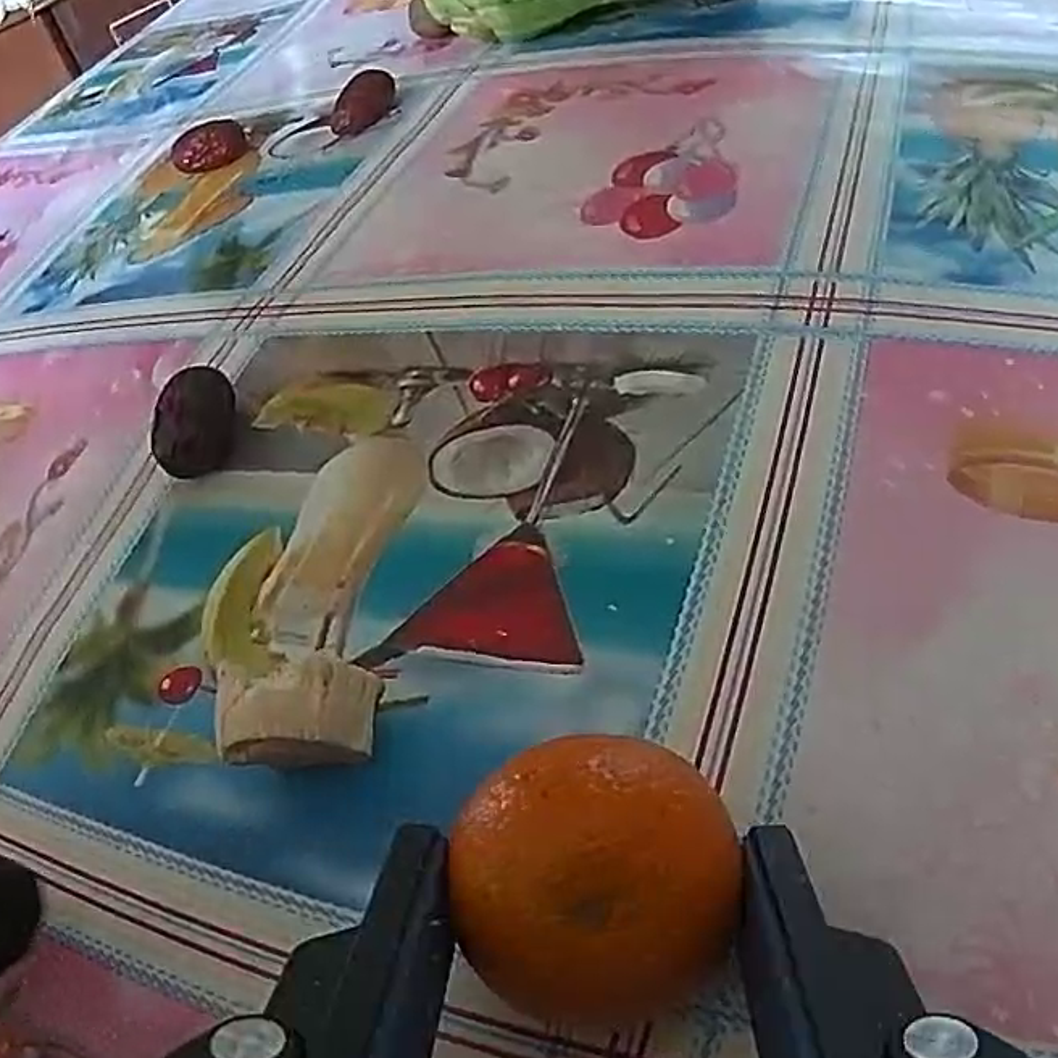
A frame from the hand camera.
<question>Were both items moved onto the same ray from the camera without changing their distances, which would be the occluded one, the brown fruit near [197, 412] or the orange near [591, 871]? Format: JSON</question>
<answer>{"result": "the brown fruit"}</answer>
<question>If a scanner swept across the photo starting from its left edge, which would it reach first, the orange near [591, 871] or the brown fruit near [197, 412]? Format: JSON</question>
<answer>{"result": "the brown fruit"}</answer>
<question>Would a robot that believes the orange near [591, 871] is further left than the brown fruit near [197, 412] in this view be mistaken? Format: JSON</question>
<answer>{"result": "yes"}</answer>
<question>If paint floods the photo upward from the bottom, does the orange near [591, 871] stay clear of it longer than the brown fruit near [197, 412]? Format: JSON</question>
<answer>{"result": "no"}</answer>
